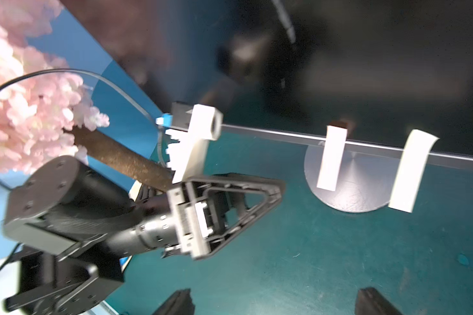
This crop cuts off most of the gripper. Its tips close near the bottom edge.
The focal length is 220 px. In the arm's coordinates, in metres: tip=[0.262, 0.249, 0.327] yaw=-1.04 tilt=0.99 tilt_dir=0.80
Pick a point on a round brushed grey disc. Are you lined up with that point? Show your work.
Round brushed grey disc: at (367, 173)
Spot straight below the gripper: (343, 303)
Gap right in the image ≈ 0.073 m
Gap up in the image ≈ 0.206 m
Image right, in the arm's axes = (cos(yaw), sin(yaw)) = (cos(-1.04), sin(-1.04)) = (0.506, -0.862)
Image up, in the arm's axes = (-sin(yaw), cos(yaw)) = (0.862, 0.506)
Move = gap right · image right + gap up · image up = 0.073 · (0.506, -0.862) + 0.206 · (0.862, 0.506) = (0.215, 0.041) m
Target = tip + move = (0.262, 0.249) + (0.215, 0.041) = (0.477, 0.290) m
Distance to move = √(0.215² + 0.041²) = 0.219 m
Lined up (within 0.02 m)? 0.219 ≥ 0.02, so no
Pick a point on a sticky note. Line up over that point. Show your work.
Sticky note: at (421, 140)
Spot straight below the gripper: (343, 303)
Gap right in the image ≈ 0.107 m
Gap up in the image ≈ 0.124 m
Image right, in the arm's axes = (cos(yaw), sin(yaw)) = (cos(-1.04), sin(-1.04)) = (0.506, -0.862)
Image up, in the arm's axes = (-sin(yaw), cos(yaw)) = (0.862, 0.506)
Move = gap right · image right + gap up · image up = 0.107 · (0.506, -0.862) + 0.124 · (0.862, 0.506) = (0.161, -0.029) m
Target = tip + move = (0.262, 0.249) + (0.161, -0.029) = (0.423, 0.220) m
Distance to move = √(0.161² + (-0.029)²) = 0.164 m
Lined up to begin with (within 0.02 m)? 0.164 ≥ 0.02, so no
